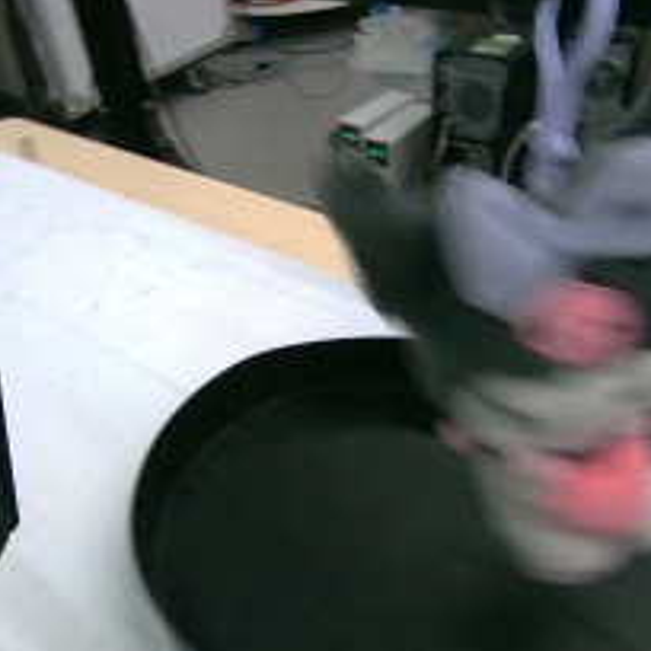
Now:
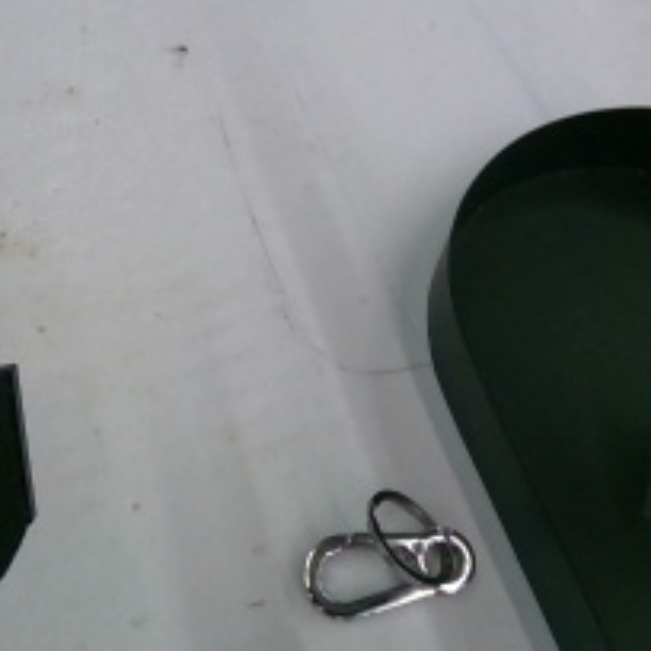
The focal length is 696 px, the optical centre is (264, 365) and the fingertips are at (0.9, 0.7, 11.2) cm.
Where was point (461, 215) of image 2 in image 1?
[144, 506]
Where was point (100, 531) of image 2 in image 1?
out of view
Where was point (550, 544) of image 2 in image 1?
out of view
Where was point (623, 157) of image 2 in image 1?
[256, 398]
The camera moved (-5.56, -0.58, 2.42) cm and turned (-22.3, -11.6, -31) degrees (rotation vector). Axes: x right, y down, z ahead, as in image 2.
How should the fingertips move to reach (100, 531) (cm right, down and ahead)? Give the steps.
Same point in image 1: out of view, so can't triangulate
Depth ≈ 20.0 cm
Right of the camera = (x - centre x) * depth / focal length = (100 - 264) * 20.0 / 696 = -4.7 cm
Down from the camera = (y - centre y) * depth / focal length = (531 - 365) * 20.0 / 696 = 4.8 cm
From the fingertips = (right, down, depth) - fingertips = (-4.7, 4.8, 20.0) - (0.9, 0.7, 11.2) = (-5.6, 4.1, 8.8) cm
Between the fingers? no
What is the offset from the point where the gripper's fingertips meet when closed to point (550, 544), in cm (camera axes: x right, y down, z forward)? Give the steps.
Same point in image 1: out of view, so can't triangulate
Depth ≈ 17.6 cm
Right of the camera = (x - centre x) * depth / focal length = (550 - 264) * 17.6 / 696 = 7.2 cm
Down from the camera = (y - centre y) * depth / focal length = (544 - 365) * 17.6 / 696 = 4.5 cm
From the fingertips = (right, down, depth) - fingertips = (7.2, 4.5, 17.6) - (0.9, 0.7, 11.2) = (6.3, 3.8, 6.4) cm
Between the fingers? no
